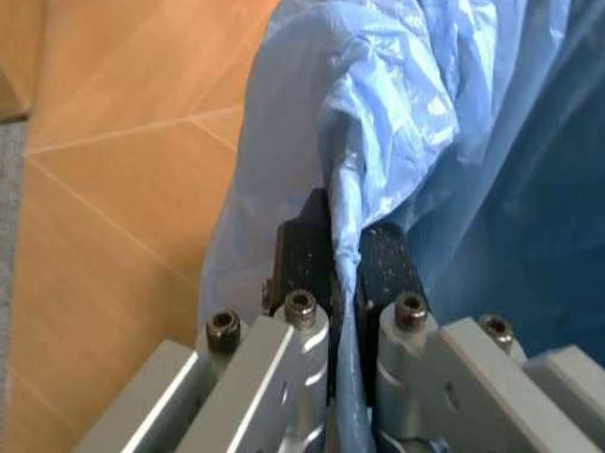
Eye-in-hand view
How much extra distance from the camera does the surface at x=140, y=34 have compared with the surface at x=135, y=223 in centimeters? Digits only.
Answer:
11.7
What's the distance from my viewpoint to the surface at x=124, y=77 in centimeters? Digits only.
Answer:
52.4
Which of the two, the surface at x=141, y=122 or the surface at x=377, y=418, is further from the camera?
Answer:
surface at x=141, y=122
What's the range from the camera to the surface at x=73, y=433 in centimeters? Digits only.
Answer:
35.6
